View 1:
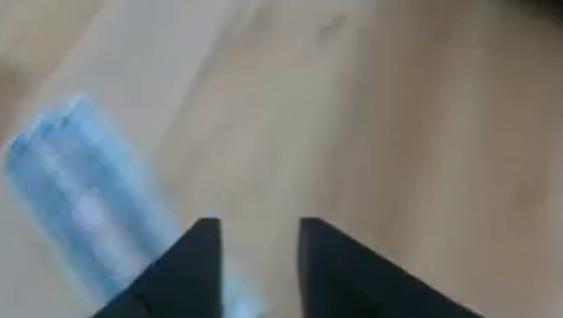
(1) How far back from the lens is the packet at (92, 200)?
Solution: 16.6 cm
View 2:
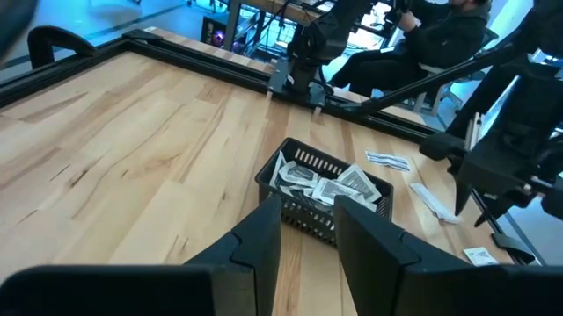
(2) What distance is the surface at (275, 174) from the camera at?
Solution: 35.2 cm
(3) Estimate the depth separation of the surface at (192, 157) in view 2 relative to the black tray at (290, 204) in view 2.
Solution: 7.7 cm
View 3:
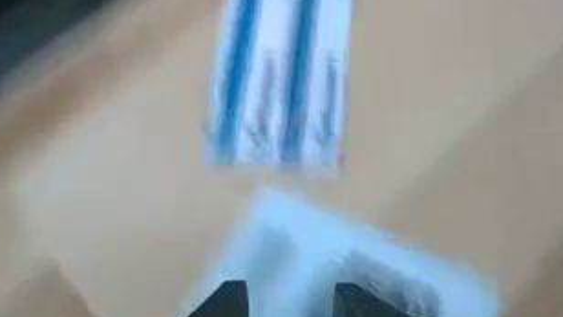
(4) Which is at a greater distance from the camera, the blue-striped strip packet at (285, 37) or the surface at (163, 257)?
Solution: The blue-striped strip packet at (285, 37)
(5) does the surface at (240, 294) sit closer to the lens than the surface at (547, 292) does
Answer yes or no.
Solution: Yes
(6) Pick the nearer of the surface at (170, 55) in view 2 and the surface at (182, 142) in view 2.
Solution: The surface at (182, 142) in view 2
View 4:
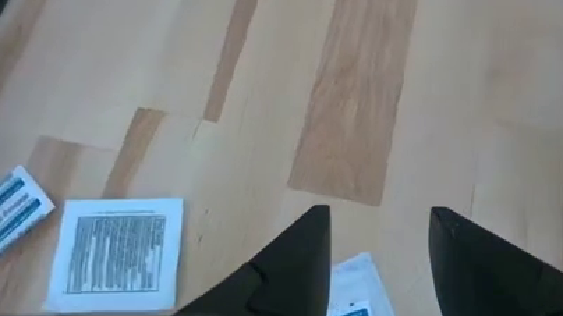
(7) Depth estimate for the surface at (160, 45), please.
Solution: 25.2 cm
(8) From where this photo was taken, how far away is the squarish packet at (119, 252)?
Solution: 21.3 cm
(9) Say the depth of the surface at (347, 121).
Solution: 22.6 cm
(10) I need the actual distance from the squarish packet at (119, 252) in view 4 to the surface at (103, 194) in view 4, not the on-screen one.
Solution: 3.0 cm
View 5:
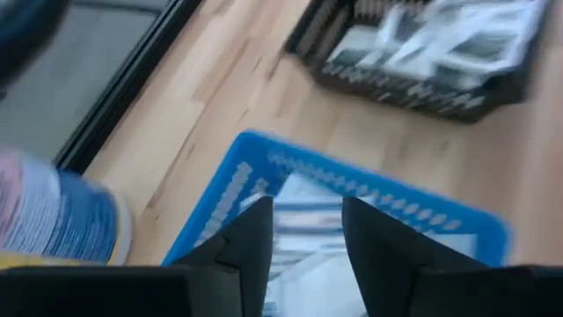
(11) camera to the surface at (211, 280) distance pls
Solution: 4.2 cm
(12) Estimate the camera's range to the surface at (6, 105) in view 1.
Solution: 17.3 cm
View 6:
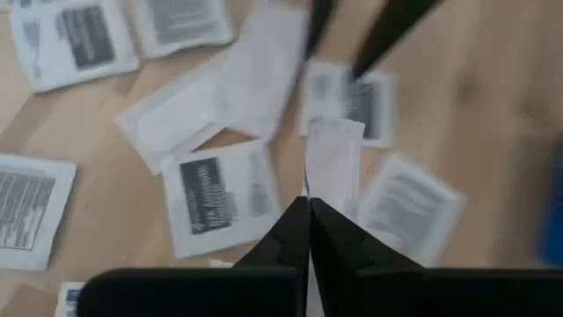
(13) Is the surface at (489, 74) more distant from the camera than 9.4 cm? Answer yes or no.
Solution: Yes
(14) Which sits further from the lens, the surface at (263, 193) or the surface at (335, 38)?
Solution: The surface at (335, 38)
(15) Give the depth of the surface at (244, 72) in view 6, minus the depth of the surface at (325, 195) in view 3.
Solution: 2.7 cm
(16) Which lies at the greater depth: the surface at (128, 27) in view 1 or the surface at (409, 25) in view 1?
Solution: The surface at (409, 25) in view 1
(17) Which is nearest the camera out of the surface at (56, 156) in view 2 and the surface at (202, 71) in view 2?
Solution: The surface at (56, 156) in view 2
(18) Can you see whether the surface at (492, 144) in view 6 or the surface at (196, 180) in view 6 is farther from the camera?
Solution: The surface at (492, 144) in view 6
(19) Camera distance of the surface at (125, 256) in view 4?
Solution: 21.2 cm
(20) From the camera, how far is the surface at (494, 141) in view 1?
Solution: 21.9 cm
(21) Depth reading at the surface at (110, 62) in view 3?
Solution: 16.2 cm
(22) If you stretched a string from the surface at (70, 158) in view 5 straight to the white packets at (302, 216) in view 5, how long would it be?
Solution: 26.6 cm
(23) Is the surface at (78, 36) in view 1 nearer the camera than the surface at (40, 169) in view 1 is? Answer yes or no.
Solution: No
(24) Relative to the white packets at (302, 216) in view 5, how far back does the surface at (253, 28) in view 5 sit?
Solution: 12.5 cm
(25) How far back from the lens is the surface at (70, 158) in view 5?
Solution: 30.0 cm
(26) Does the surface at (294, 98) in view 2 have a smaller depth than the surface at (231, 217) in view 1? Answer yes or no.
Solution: No
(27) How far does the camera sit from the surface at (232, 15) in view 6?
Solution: 17.0 cm
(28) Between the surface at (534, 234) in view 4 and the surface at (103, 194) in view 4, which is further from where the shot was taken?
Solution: The surface at (103, 194) in view 4
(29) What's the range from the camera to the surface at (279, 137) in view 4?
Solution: 22.6 cm
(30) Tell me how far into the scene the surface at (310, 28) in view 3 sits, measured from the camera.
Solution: 16.5 cm
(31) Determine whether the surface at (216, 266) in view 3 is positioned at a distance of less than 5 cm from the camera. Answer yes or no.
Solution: No
